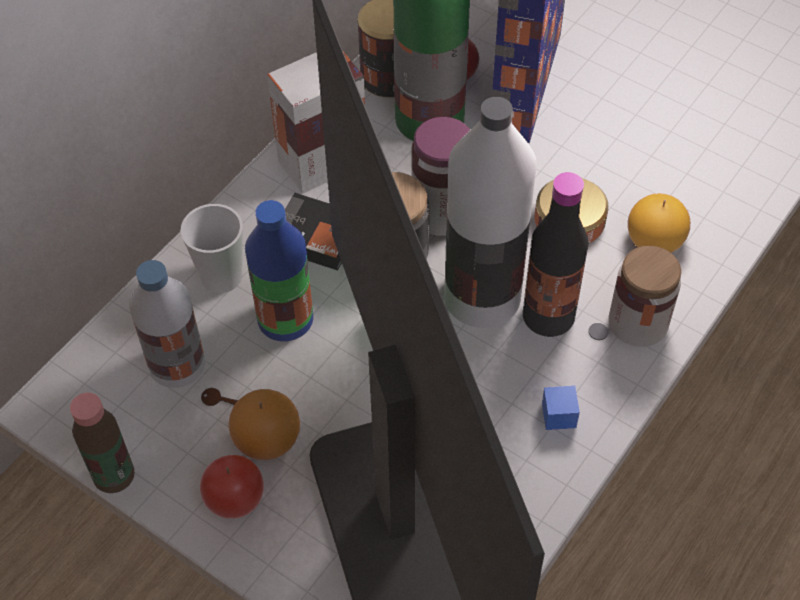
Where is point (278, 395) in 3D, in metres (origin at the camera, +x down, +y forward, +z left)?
(0.099, 1.352, 0.126)

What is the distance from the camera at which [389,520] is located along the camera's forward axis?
1286 mm

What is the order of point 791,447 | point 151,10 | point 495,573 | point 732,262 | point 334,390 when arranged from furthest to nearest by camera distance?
1. point 791,447
2. point 151,10
3. point 732,262
4. point 334,390
5. point 495,573

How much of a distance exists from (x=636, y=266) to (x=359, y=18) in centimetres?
48.3

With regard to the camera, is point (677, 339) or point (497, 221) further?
point (677, 339)

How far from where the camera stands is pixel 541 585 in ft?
6.636

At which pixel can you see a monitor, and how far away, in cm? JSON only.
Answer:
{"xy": [408, 398], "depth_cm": 109.6}

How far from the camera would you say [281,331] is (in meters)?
1.447

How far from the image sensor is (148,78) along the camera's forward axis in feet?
6.398

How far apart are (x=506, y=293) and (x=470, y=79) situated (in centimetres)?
38.6

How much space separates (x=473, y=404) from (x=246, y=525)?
0.529 meters

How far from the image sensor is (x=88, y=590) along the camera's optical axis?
202.5 centimetres

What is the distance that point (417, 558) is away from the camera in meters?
1.303

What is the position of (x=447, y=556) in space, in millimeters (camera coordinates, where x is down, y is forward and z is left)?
(227, 1156, -42)

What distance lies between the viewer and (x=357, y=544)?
1312mm

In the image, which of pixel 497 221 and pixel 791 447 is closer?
pixel 497 221

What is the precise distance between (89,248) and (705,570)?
108.3cm

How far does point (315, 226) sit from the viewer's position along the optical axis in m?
1.523
